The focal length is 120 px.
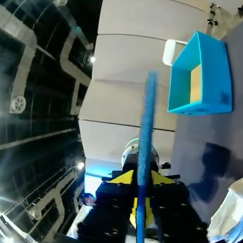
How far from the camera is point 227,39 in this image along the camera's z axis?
0.254 meters

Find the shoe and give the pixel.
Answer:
[235, 212]

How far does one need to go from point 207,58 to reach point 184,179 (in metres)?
0.632

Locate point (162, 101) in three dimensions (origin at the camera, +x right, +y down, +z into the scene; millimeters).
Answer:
(612, -305, 1733)

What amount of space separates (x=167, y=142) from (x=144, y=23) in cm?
192.5

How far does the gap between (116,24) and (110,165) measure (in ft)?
7.878

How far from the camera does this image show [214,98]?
285 millimetres

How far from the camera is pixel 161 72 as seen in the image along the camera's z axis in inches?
68.48

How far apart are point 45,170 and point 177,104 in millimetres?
4401

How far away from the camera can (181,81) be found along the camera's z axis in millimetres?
643

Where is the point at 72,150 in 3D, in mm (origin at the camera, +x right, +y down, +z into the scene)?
(-2242, 1261, 4947)

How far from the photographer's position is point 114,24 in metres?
1.480

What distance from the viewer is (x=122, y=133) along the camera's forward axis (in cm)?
171.9

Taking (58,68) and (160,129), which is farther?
(58,68)

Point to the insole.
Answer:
(146, 129)

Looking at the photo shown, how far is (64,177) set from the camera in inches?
167.10

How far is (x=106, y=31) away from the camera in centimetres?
157.2

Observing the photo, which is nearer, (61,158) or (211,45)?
(211,45)

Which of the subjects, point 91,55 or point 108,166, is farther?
point 91,55
